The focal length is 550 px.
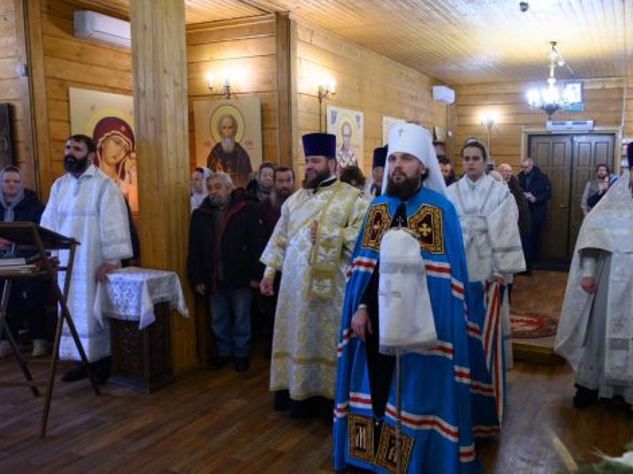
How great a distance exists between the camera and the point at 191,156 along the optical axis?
7.84 m

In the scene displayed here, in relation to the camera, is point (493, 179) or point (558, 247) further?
point (558, 247)

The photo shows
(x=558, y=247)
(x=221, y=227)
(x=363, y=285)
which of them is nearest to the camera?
(x=363, y=285)

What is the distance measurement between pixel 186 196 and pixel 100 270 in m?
0.84

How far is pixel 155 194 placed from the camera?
4.49m

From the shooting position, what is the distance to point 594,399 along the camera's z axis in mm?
3668

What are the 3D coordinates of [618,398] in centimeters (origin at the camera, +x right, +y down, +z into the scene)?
(216, 115, 366)

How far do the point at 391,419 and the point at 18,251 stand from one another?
11.1 ft

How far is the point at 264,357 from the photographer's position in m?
5.07

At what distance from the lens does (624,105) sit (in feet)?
33.1

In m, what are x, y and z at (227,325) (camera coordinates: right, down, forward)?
(-0.70, 0.74, 4.79)

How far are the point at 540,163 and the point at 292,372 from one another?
8960 millimetres

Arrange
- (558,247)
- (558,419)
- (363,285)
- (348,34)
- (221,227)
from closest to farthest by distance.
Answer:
(363,285) → (558,419) → (221,227) → (348,34) → (558,247)

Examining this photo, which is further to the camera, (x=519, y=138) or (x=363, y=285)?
(x=519, y=138)

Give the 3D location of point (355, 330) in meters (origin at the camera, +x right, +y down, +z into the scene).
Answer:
(0.21, 0.46, 2.68)

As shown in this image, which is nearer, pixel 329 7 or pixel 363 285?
pixel 363 285

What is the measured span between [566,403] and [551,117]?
8.40 meters

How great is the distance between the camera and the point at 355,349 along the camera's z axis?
2.91 metres

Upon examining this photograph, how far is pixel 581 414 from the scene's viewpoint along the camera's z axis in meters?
3.53

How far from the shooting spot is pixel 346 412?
116 inches

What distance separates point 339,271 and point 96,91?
13.9ft

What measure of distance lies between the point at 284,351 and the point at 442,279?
63.1 inches

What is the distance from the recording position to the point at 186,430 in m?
3.68
